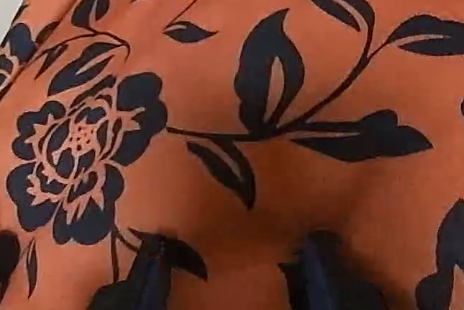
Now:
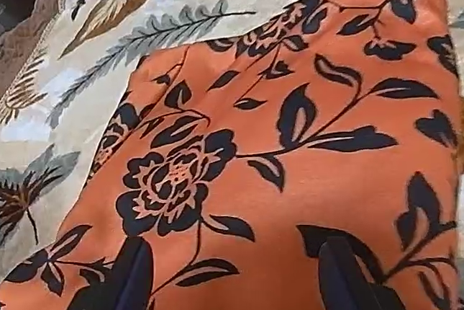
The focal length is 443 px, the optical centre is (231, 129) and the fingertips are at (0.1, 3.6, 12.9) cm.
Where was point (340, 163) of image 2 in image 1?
[346, 175]
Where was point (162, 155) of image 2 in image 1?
[63, 105]
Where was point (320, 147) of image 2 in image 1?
[312, 146]
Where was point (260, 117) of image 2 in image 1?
[208, 60]
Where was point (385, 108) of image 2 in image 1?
[415, 75]
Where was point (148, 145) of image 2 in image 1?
[45, 91]
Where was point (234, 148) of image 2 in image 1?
[162, 111]
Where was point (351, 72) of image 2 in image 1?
[356, 0]
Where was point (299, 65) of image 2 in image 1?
out of view
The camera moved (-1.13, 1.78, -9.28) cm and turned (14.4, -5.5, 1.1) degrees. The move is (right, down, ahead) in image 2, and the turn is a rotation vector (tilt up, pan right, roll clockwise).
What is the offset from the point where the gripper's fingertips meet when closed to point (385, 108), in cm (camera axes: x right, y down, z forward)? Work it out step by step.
Match in image 1: (415, 75)
Lens distortion: noticeable, but triangulation still works here
With the camera's turn undone = (415, 75) rotated by (-14.4, 5.5, -1.1) degrees = (467, 183)
Shift in x = 467 - 385 = 82 px
Pixels from centre = 467 - 231 = 236 px
Depth = (focal length * move right - pixels from centre * move ahead) / shift = (443 * (-1.13) - 236 * (-9.28)) / 82 = (-500.59 - (-2190.08)) / 82 = 1689.49 / 82 = 20.6 cm
Right of the camera: about 7.4 cm
Down from the camera: about -1.0 cm
Offset = (right, down, depth) - fingertips = (7.4, -1.0, 20.6) - (0.1, 3.6, 12.9) = (7.3, -4.6, 7.7) cm
Between the fingers? no
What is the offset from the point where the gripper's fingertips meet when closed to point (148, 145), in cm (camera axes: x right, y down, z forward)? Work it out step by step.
Match in image 1: (45, 91)
Lens distortion: too large to triangulate
Estimated depth: about 27.1 cm
Right of the camera = (x - centre x) * depth / focal length = (148 - 231) * 27.1 / 443 = -5.1 cm
Down from the camera = (y - centre y) * depth / focal length = (145 - 129) * 27.1 / 443 = 1.0 cm
Offset = (right, down, depth) - fingertips = (-5.1, 1.0, 27.1) - (0.1, 3.6, 12.9) = (-5.2, -2.6, 14.2) cm
Between the fingers? no
